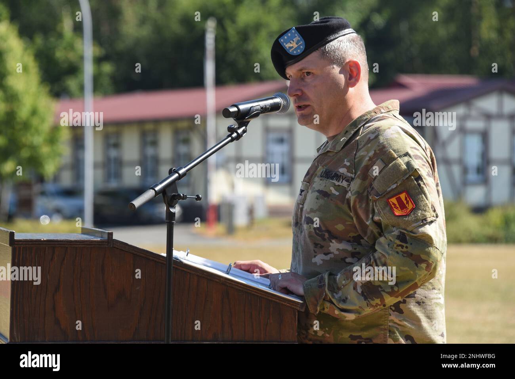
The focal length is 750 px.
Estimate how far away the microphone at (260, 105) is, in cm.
304.9
